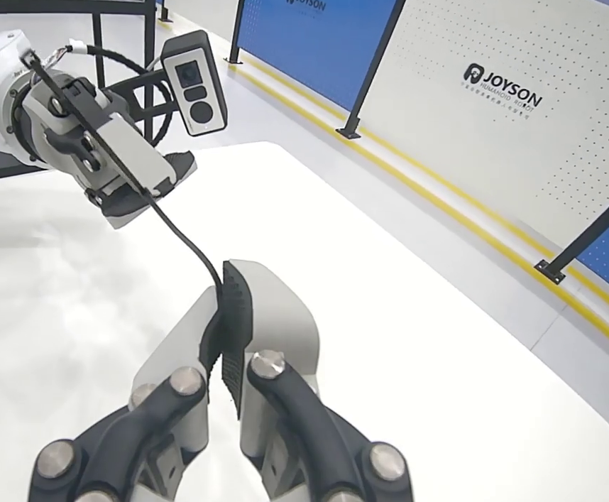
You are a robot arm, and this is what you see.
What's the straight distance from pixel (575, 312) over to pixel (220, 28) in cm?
246

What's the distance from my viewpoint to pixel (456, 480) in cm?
32

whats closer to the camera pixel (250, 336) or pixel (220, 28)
pixel (250, 336)

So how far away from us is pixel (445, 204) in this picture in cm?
175

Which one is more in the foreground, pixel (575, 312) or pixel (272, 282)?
pixel (272, 282)

